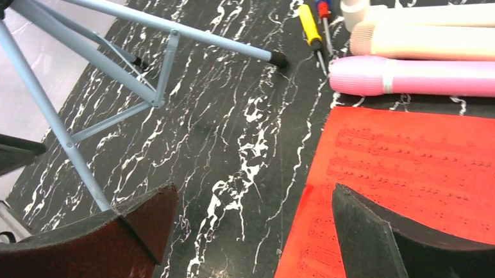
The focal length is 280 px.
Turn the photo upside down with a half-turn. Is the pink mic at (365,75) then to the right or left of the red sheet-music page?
right

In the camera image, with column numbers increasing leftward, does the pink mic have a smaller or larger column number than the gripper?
smaller

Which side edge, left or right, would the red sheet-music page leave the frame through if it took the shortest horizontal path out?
right

